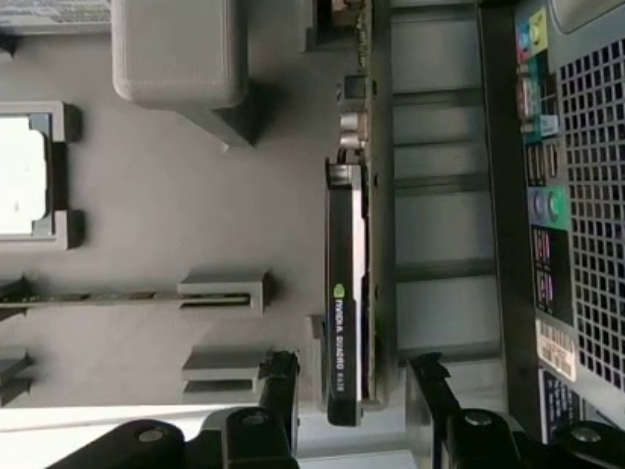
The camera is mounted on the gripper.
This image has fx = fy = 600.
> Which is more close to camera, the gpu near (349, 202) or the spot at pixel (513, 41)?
The nearer one is the gpu near (349, 202).
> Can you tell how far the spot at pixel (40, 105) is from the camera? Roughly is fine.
About 26 centimetres from the camera.
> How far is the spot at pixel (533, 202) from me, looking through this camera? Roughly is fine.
Its depth is about 25 centimetres.
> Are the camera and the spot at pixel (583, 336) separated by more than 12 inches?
No
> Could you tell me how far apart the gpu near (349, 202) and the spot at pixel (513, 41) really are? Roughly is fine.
That's roughly 12 centimetres.
